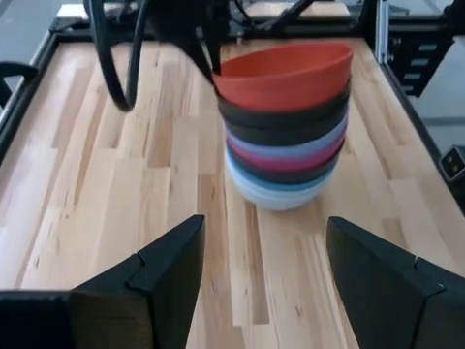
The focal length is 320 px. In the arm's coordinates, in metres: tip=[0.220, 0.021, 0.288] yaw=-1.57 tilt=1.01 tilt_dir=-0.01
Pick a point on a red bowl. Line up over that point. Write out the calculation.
Red bowl: pixel (285, 78)
Spot straight below the gripper: below the image
Offset right in the image ≈ 0.028 m
Offset up in the image ≈ 0.191 m
Image right, in the arm's axes = (cos(yaw), sin(yaw)) = (cos(-1.57), sin(-1.57)) = (0.001, -1.000)
Image up, in the arm's axes = (-sin(yaw), cos(yaw)) = (1.000, 0.001)
Move = offset right × image right + offset up × image up = 0.028 × (0.001, -1.000) + 0.191 × (1.000, 0.001) = (0.191, -0.028) m
Goal = tip + move = (0.220, 0.021) + (0.191, -0.028) = (0.411, -0.007) m
Distance to move = √(0.191² + (-0.028)²) = 0.193 m
Lined up to begin with (within 0.02 m)? 0.193 ≥ 0.02, so no
